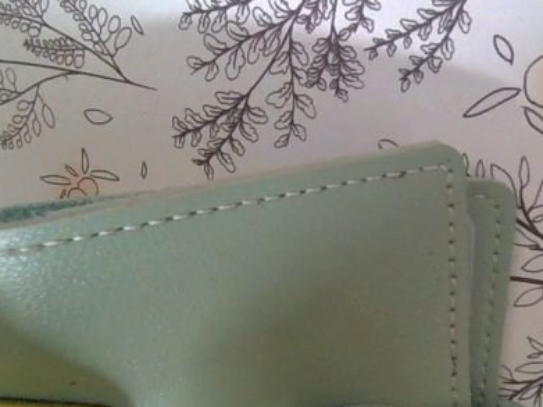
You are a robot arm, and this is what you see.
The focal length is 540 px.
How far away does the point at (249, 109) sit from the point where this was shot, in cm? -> The camera is 10.4 cm from the point at (249, 109).
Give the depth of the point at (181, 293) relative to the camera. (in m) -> Looks like 0.077 m.
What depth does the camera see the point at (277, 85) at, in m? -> It's about 0.101 m away.
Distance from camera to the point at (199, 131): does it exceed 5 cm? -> Yes
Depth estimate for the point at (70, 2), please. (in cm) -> I'd say 11.5 cm.
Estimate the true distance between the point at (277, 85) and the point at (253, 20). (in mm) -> That's roughly 12 mm.
